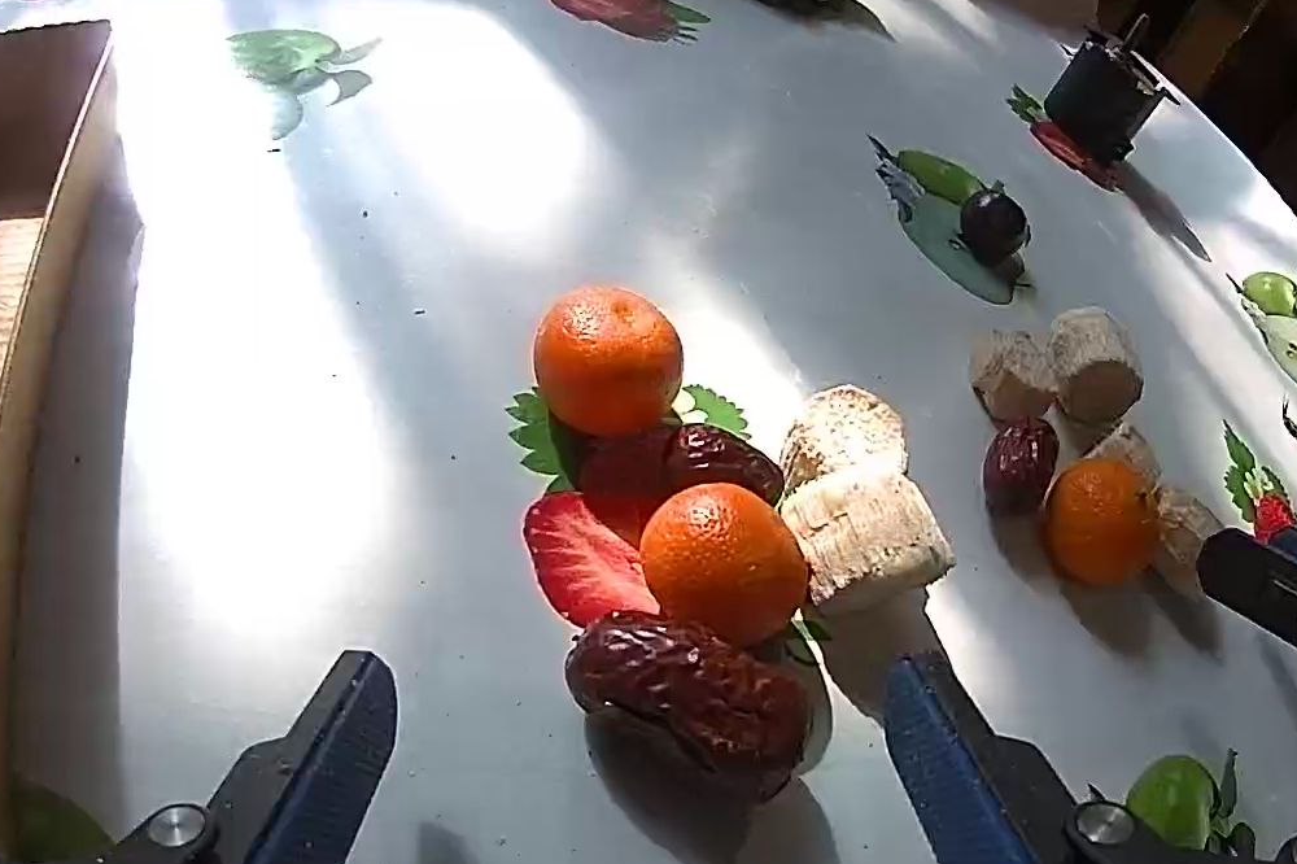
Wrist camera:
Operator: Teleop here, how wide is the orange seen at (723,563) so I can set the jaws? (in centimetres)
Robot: It measures about 2.8 centimetres.
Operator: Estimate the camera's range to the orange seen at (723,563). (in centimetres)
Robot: The camera is 14.3 centimetres from the orange seen at (723,563).
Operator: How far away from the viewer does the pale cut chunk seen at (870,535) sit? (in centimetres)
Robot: Estimated at 15.3 centimetres.
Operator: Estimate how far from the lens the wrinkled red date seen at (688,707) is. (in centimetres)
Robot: 12.5 centimetres or so.
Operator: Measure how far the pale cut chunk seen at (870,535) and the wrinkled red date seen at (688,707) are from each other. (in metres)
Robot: Looks like 0.053 metres.
